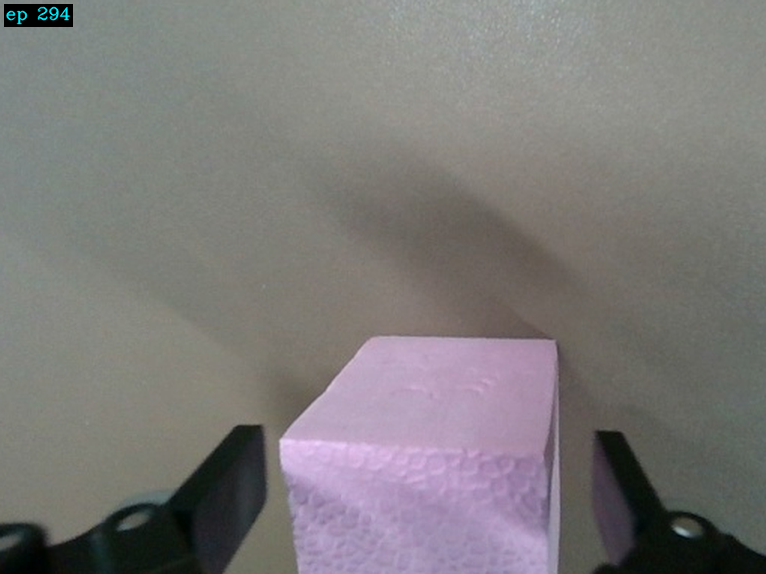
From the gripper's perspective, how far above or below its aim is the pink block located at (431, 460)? To line the gripper up with the pink block located at (431, 460) in its own frame, it must move 21 mm up.
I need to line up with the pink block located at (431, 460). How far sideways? The side-to-side move that centers the gripper on the pink block located at (431, 460) is 3 mm to the right.
